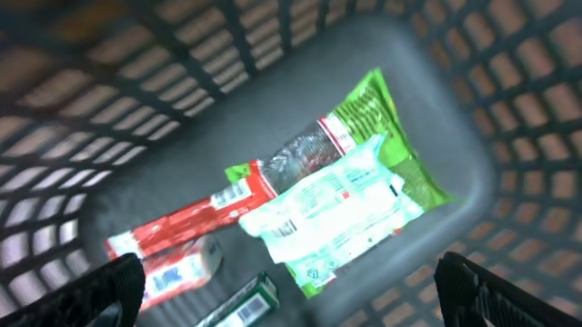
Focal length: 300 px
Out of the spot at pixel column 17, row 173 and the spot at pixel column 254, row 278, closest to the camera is the spot at pixel column 17, row 173.
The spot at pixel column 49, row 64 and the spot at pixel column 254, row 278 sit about 8.9 inches from each other.
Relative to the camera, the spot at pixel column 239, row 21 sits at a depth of 7.4 inches.
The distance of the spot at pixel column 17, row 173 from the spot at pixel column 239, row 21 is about 7.1 inches.
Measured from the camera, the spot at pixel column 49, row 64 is 5.5 inches away.
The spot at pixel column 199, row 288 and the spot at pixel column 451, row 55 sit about 12.2 inches from each other.
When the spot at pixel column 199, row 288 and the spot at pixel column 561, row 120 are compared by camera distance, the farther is the spot at pixel column 199, row 288.
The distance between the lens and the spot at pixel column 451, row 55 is 10.0 inches.
